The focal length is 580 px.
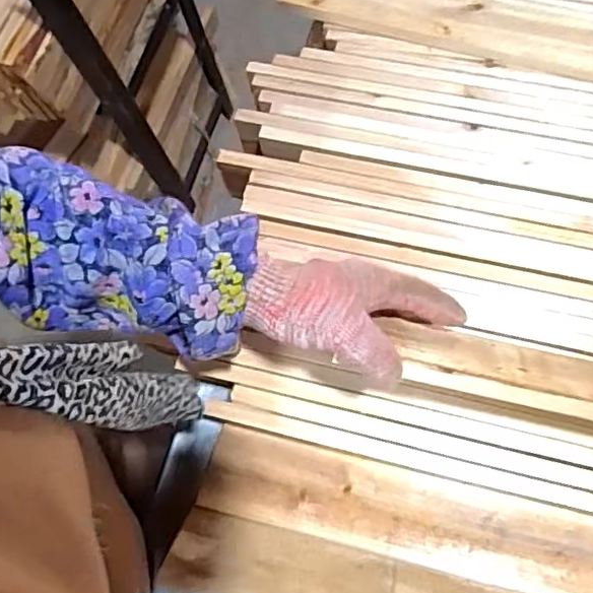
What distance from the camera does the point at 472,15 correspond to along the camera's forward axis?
57.7cm

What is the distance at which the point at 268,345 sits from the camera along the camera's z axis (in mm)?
515

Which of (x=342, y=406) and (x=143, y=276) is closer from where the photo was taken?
(x=143, y=276)

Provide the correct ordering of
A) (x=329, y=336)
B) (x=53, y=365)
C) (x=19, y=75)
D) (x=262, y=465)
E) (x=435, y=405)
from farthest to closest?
(x=19, y=75), (x=262, y=465), (x=435, y=405), (x=329, y=336), (x=53, y=365)

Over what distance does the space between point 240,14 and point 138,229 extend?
56.05 inches

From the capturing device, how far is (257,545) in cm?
50.4

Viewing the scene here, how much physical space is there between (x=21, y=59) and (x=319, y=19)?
540 mm

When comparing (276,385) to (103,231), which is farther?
(276,385)

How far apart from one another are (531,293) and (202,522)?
0.350 m

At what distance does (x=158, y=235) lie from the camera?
0.394 meters

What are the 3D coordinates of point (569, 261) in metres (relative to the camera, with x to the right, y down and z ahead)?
(0.243, -0.031, 0.501)

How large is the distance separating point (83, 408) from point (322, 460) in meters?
0.299

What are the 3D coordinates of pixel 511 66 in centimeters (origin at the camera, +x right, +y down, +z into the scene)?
(21.8, -23.3, 56.6)

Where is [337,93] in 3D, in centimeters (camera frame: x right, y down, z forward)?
(4.3, -20.7, 58.3)

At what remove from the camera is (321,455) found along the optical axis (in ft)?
1.772

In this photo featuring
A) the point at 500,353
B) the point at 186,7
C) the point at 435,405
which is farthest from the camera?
the point at 186,7

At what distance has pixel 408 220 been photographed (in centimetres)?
53.0

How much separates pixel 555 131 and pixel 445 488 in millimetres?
350

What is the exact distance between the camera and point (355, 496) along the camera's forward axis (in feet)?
1.715

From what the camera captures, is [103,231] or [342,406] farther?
[342,406]

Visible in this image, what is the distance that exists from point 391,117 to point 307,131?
85 millimetres

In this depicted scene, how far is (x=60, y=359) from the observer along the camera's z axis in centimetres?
27.9

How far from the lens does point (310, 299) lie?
38.2 centimetres
